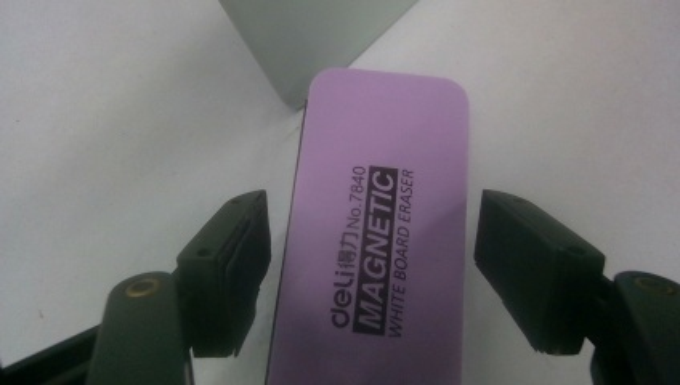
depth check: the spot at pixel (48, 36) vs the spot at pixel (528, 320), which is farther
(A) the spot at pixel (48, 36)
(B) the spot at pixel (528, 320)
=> A
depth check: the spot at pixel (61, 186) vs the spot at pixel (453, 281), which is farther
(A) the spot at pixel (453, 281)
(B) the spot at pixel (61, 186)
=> B
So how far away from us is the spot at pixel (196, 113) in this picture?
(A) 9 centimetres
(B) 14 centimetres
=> B
